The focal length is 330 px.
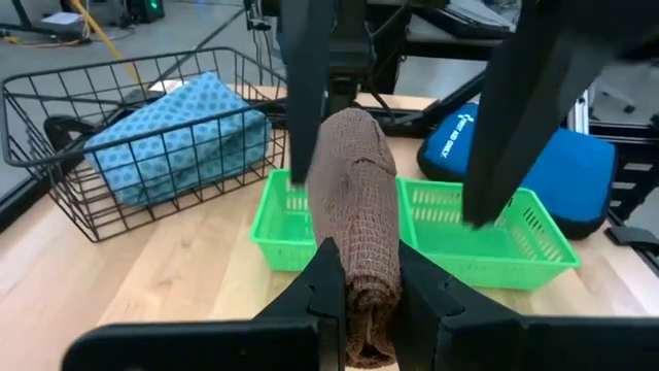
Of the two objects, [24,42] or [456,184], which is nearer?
[456,184]

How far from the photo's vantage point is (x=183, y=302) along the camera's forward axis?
0.32 meters

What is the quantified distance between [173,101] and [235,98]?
0.08 metres

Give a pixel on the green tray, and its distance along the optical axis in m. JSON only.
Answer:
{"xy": [454, 232], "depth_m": 0.403}

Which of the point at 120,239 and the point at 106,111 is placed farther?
the point at 106,111

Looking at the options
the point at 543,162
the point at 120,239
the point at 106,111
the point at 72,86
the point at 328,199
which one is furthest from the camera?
the point at 72,86

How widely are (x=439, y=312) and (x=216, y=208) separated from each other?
39.4 centimetres

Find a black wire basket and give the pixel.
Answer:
(94, 113)

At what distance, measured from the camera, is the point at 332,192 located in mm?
114

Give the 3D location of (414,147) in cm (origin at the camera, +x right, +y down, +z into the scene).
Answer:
(13.8, -6.9, 55.9)

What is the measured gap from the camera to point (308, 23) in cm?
8.8

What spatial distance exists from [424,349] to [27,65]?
418.1cm

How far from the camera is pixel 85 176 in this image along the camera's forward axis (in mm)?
444

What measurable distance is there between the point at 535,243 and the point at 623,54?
0.32 metres

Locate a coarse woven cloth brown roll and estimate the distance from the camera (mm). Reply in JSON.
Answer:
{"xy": [354, 215], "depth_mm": 101}

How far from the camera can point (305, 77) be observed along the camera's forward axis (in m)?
0.09

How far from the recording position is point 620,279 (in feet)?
1.19

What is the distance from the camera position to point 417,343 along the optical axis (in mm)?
71

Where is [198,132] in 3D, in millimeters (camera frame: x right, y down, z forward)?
(-165, -70, 410)

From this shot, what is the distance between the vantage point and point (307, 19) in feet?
0.29
